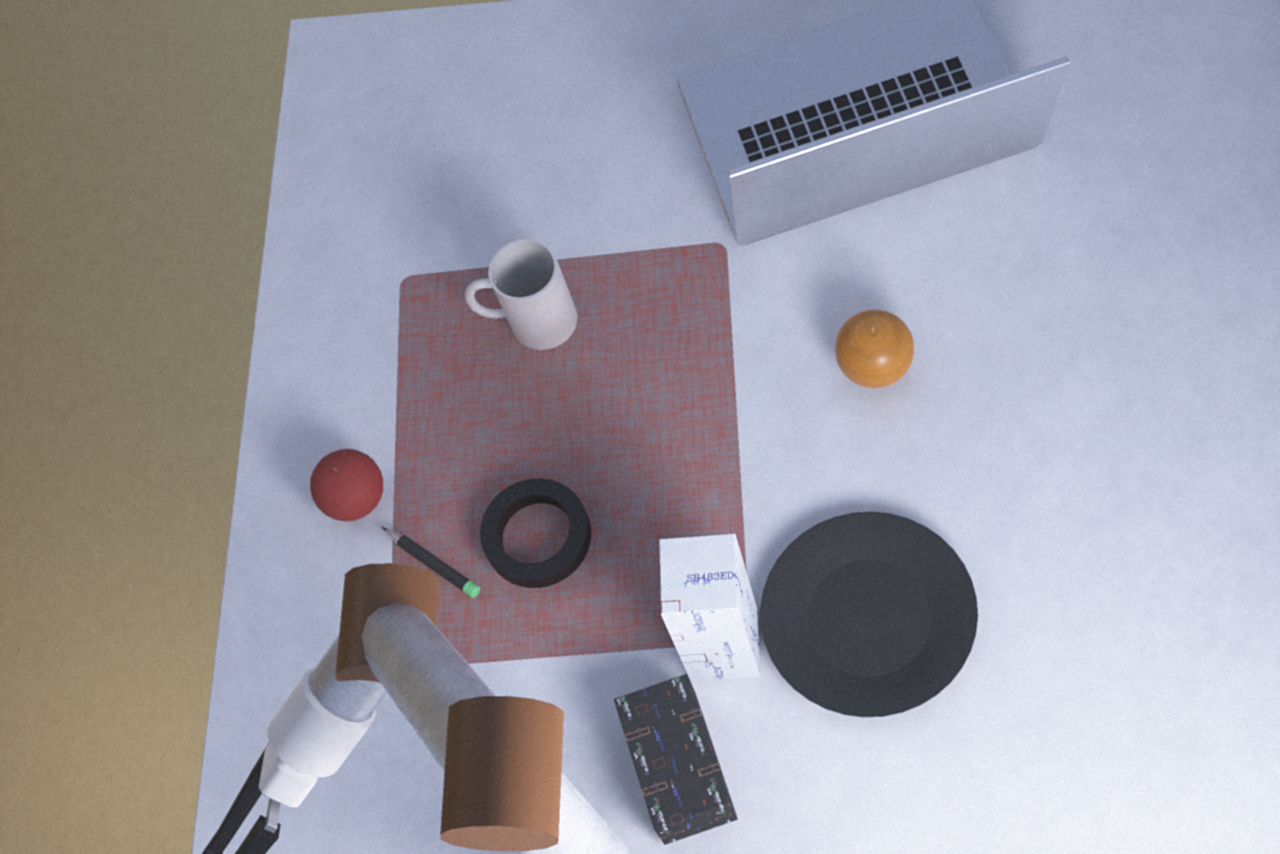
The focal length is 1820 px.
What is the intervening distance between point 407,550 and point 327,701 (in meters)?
0.57

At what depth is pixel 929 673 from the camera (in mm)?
1765

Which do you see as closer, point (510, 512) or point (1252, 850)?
point (1252, 850)

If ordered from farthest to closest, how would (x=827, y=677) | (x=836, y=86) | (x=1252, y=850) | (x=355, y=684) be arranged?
(x=836, y=86) > (x=827, y=677) > (x=1252, y=850) > (x=355, y=684)

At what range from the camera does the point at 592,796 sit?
177.9cm

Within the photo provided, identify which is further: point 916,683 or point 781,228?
point 781,228

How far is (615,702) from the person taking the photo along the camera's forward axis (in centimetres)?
174.4

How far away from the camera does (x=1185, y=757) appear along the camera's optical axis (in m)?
1.71

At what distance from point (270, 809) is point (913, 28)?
118.8cm

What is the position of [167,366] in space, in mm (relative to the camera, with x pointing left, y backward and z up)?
(801, -3085, 103)

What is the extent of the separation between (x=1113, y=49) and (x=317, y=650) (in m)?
1.10

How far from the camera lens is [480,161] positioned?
2116mm

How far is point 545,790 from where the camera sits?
42.07 inches

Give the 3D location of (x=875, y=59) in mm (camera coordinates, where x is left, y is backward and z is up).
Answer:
(-269, -2075, 419)

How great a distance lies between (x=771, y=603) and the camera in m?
1.81

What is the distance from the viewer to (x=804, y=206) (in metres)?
1.95

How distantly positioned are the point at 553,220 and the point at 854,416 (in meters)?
0.42
